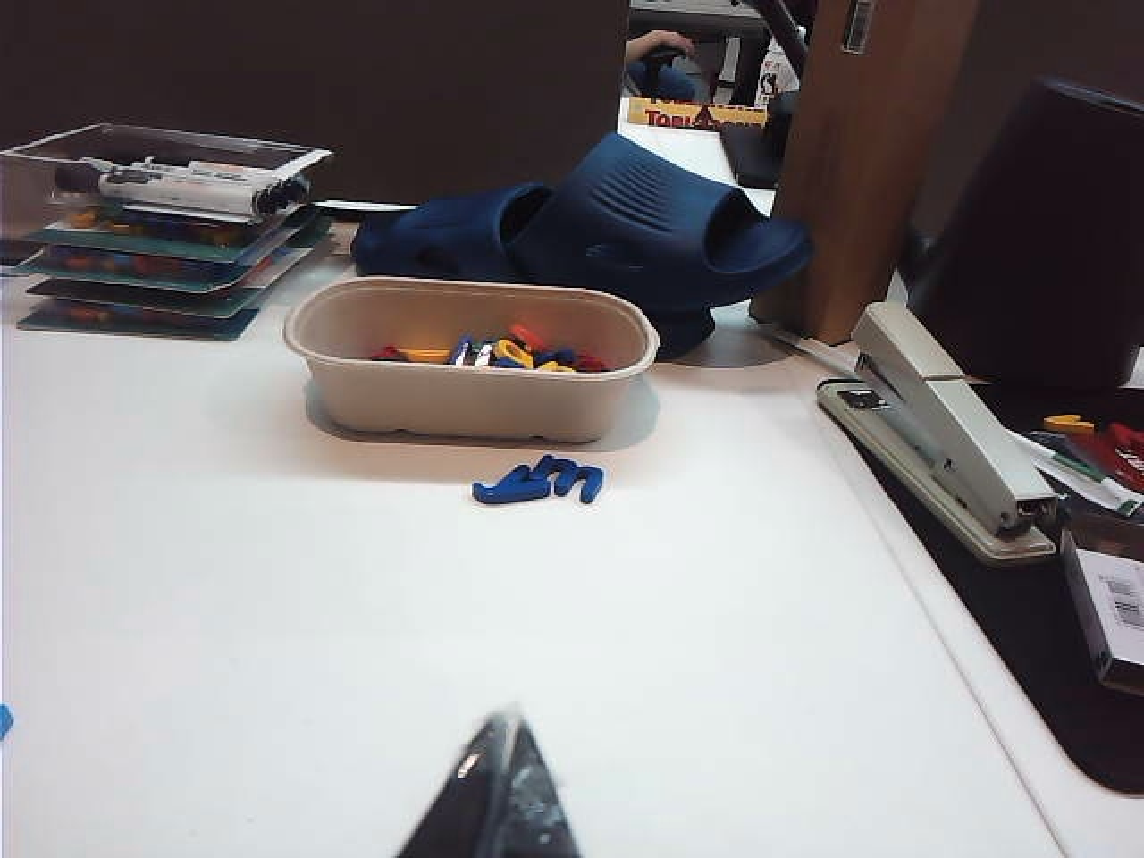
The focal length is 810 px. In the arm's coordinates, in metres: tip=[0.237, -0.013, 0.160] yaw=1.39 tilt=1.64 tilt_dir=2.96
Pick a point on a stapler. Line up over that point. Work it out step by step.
Stapler: at (948, 429)
Where the gripper would land: below the picture
Gap right in the picture: about 0.184 m
Gap up in the picture: about 0.279 m
Picture right, in the arm's axes = (cos(yaw), sin(yaw)) = (cos(1.39), sin(1.39)) = (0.180, 0.984)
Picture up, in the arm's axes = (-sin(yaw), cos(yaw)) = (-0.984, 0.180)
Move = gap right * picture right + gap up * picture up = 0.184 * (0.180, 0.984) + 0.279 * (-0.984, 0.180) = (-0.241, 0.231) m
Goal = tip + move = (0.237, -0.013) + (-0.241, 0.231) = (-0.004, 0.218) m
Distance to move = sqrt((-0.241)^2 + 0.231^2) = 0.334 m
Lined up already (within 0.02 m)? 0.334 >= 0.02, so no
